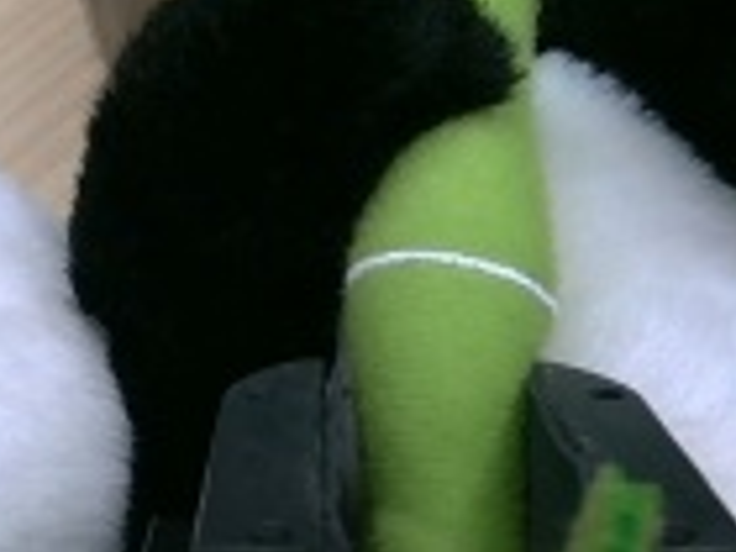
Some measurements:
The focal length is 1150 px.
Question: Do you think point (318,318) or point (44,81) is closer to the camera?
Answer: Point (318,318)

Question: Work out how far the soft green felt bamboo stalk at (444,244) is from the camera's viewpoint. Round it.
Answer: 0.10 meters

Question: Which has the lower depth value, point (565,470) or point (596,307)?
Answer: Point (565,470)

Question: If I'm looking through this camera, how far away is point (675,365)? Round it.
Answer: 0.10 meters

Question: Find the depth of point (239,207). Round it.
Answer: 0.10 meters

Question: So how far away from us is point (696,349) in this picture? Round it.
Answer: 0.10 meters

